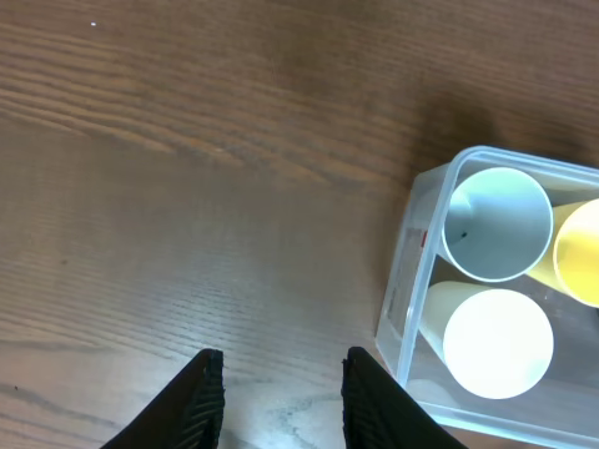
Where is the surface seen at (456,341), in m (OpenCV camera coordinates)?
(0.105, 0.079, 0.280)

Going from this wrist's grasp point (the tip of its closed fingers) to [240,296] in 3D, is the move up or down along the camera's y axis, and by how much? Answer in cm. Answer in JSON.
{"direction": "down", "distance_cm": 3.0}

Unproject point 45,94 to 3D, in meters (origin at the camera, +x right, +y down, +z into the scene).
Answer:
(-0.218, -0.112, 0.331)

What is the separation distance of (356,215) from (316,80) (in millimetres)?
122

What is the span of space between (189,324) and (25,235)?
0.534 feet

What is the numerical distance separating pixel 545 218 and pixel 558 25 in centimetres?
20.2

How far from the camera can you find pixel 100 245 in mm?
343

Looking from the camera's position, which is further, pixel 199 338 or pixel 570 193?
pixel 199 338

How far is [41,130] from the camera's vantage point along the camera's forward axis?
1.092 feet

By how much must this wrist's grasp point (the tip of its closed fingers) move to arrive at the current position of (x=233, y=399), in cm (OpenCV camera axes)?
(-5.3, 12.5, 26.7)

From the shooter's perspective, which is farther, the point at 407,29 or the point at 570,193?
the point at 407,29

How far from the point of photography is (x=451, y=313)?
0.927 feet

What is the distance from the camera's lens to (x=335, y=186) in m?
0.360

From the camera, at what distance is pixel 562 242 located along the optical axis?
297 mm

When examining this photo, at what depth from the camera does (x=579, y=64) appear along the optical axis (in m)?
0.374

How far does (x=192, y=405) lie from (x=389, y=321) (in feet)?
0.964

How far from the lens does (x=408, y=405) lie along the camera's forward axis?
0.067 meters

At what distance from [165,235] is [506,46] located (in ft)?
1.124

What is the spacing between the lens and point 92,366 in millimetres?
349

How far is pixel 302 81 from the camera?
352 millimetres

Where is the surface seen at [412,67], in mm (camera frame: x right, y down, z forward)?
(98, -137, 360)

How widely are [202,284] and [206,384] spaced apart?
0.287 metres

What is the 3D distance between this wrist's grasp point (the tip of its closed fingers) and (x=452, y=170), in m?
0.217

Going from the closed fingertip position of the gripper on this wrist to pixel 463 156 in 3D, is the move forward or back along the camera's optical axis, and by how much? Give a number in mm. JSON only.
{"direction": "forward", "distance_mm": 174}
